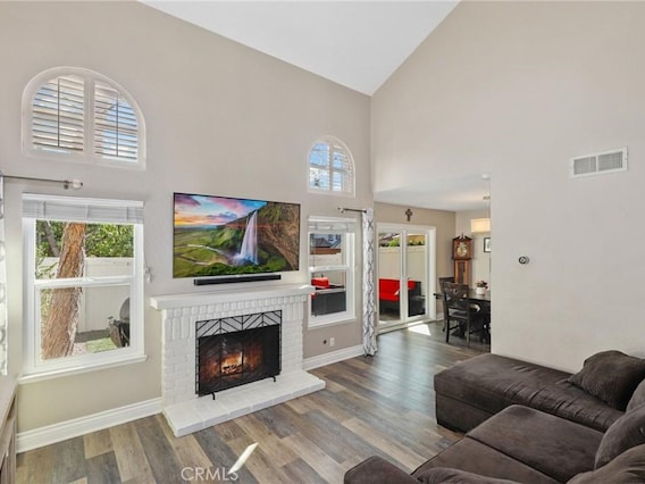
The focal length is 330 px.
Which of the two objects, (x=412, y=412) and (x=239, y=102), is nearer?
(x=412, y=412)

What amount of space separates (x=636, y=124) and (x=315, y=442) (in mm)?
3859

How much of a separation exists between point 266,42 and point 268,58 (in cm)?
20

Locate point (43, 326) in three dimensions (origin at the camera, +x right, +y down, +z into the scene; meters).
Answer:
(-2.47, 0.75, 2.98)

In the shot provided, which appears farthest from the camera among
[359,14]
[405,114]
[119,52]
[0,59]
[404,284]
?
[404,284]

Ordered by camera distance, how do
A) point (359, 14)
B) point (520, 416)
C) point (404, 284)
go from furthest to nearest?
point (404, 284) → point (359, 14) → point (520, 416)

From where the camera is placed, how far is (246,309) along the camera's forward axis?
12.5 feet

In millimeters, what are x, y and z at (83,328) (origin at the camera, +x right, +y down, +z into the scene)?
(-2243, 817, 3155)

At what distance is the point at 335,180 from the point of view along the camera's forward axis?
16.3ft

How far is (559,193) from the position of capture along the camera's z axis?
10.7 feet

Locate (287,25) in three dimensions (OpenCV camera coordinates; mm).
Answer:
(-400, -2528, 3880)

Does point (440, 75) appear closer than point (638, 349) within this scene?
No

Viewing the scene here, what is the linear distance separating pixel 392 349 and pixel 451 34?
452 cm

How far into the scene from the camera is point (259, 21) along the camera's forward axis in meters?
3.75

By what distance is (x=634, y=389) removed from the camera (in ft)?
7.62

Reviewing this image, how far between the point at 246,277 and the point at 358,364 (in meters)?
2.05

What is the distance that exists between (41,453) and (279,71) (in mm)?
4592

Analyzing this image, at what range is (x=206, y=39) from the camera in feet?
12.3

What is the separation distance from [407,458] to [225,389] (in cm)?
205

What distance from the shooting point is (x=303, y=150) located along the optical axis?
452 cm

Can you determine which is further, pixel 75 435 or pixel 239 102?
pixel 239 102

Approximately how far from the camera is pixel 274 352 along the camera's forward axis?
4.07 metres

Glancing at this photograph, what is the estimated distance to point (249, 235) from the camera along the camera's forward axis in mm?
3980
